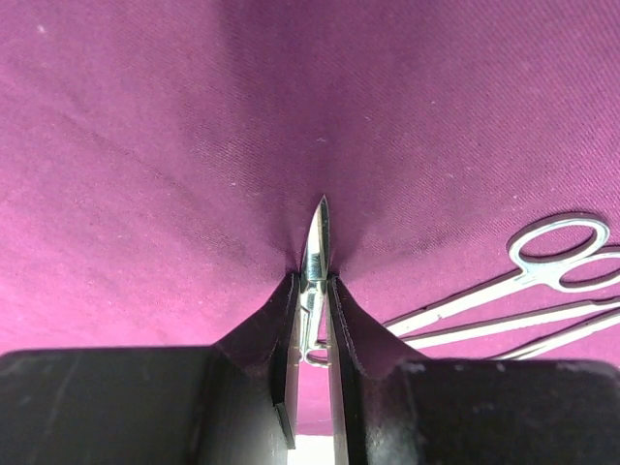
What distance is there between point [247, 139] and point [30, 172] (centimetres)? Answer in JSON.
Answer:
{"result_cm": 6}
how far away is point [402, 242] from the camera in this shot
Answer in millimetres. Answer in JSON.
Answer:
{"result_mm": 123}
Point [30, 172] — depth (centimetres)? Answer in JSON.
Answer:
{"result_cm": 10}
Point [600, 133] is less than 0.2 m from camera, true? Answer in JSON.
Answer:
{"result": true}
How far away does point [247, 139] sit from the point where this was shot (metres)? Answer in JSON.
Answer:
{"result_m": 0.09}
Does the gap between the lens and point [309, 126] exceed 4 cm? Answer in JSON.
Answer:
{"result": true}
